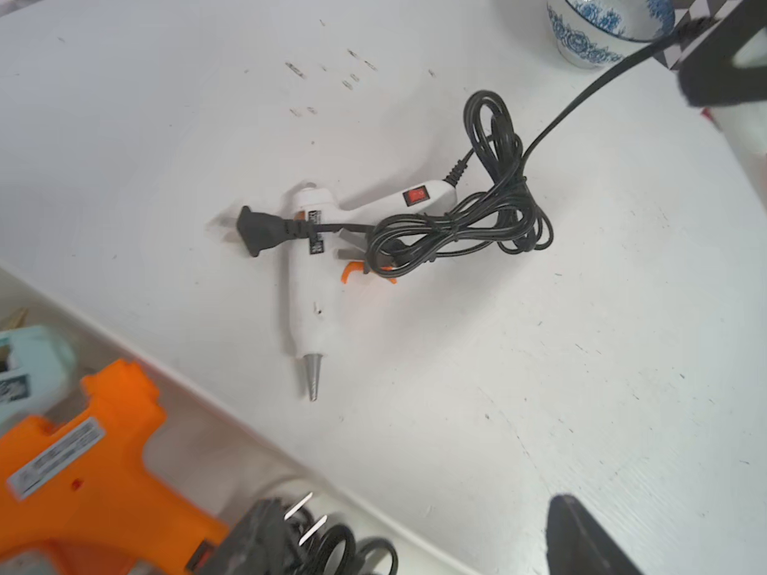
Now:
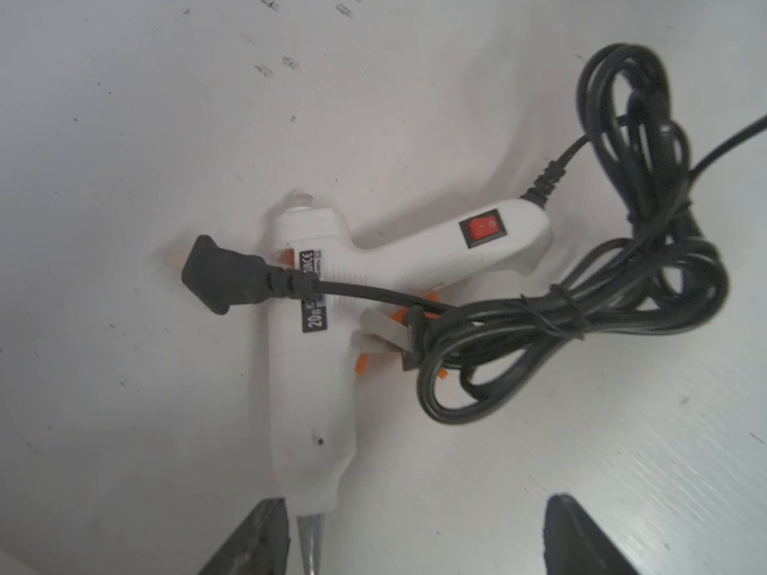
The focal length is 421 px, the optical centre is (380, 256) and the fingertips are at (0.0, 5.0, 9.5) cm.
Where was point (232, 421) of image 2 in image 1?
[261, 318]
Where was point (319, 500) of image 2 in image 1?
[318, 345]
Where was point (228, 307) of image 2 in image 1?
[261, 251]
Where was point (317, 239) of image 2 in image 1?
[319, 204]
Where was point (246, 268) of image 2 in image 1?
[272, 220]
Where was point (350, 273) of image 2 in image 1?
[340, 223]
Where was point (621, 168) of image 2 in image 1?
[488, 160]
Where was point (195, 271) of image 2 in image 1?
[241, 224]
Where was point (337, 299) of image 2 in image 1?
[333, 237]
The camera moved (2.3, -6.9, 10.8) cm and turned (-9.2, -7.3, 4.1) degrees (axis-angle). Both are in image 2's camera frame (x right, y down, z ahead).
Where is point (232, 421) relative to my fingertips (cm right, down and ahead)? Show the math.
In image 1: (261, 318)
Lens distortion: small
Corrected for the turn = (261, 318) rotated by (9.2, 7.3, -4.1) degrees = (320, 255)
Parallax in y = 255 - 421 = -166 px
Pixels from centre = 255 - 256 = -1 px
Depth = (focal length × move down - pixels from centre × move ahead) / parallax = (421 × (-6.9) - (-1) × 10.8) / (-166) = (-2904.9 - (-10.8)) / (-166) = -2894.1 / (-166) = 17.4 cm
Right of the camera ≈ -6.2 cm
Down from the camera ≈ 6.4 cm
Offset = (right, down, depth) - fingertips = (-6.2, 6.4, 17.4) - (0.0, 5.0, 9.5) = (-6.2, 1.4, 7.9) cm
Between the fingers? no
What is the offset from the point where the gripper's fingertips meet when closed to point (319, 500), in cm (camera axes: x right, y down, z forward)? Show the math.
In image 1: (318, 345)
Lens distortion: small
Corrected for the turn = (318, 345) rotated by (9.2, 7.3, -4.1) degrees = (377, 278)
Parallax in y = 278 - 500 = -222 px
Pixels from centre = 278 - 256 = 22 px
Depth = (focal length × move down - pixels from centre × move ahead) / parallax = (421 × (-6.9) - 22 × 10.8) / (-222) = (-2904.9 - 237.6) / (-222) = -3142.5 / (-222) = 14.2 cm
Right of the camera ≈ -2.1 cm
Down from the camera ≈ 7.7 cm
Offset = (right, down, depth) - fingertips = (-2.1, 7.7, 14.2) - (0.0, 5.0, 9.5) = (-2.1, 2.7, 4.7) cm
Between the fingers? no
